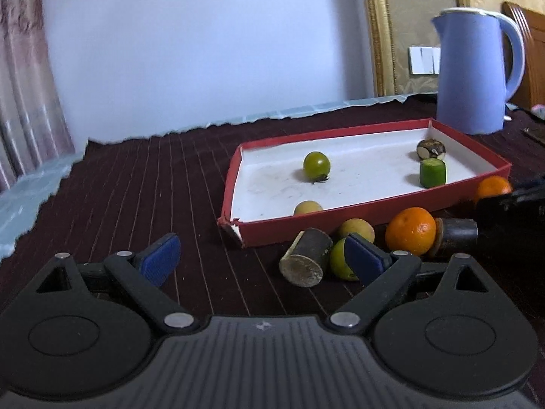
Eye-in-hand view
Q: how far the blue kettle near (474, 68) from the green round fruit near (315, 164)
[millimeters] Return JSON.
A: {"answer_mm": 350}
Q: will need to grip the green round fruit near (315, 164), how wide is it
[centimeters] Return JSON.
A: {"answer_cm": 3.4}
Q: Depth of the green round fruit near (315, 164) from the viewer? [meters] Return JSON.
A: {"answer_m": 0.332}
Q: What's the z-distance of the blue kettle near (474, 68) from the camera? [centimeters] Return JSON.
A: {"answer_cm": 36.7}
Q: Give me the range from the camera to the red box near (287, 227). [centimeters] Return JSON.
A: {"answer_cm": 23.3}
